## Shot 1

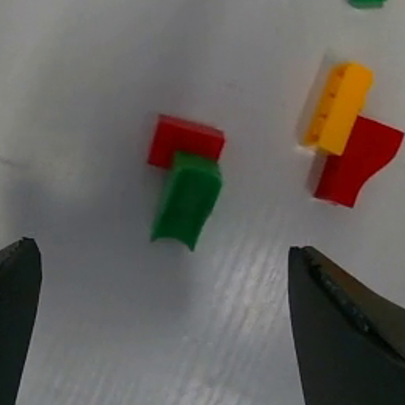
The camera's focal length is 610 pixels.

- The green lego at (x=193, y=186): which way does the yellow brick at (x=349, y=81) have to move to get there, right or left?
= left
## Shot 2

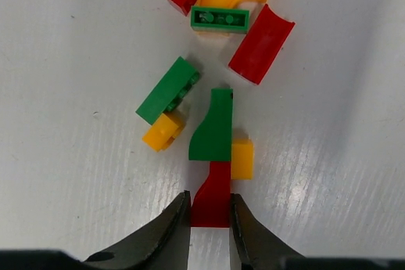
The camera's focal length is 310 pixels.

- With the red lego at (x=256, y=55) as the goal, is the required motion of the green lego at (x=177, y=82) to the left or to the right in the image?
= right
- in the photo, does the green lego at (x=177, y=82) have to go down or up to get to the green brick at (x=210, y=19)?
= up
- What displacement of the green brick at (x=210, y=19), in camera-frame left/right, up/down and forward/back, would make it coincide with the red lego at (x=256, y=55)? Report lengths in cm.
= right by 1.9, down by 1.2, forward by 0.7
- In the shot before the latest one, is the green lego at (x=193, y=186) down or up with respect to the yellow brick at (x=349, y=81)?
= down
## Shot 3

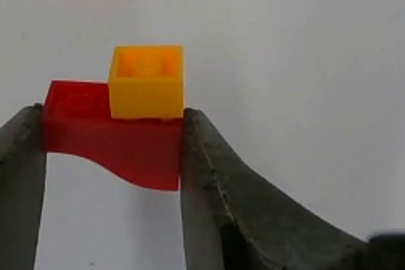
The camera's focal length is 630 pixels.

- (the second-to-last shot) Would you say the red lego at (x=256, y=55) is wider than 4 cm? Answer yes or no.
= No.
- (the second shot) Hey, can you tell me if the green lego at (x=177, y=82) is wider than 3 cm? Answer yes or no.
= No.
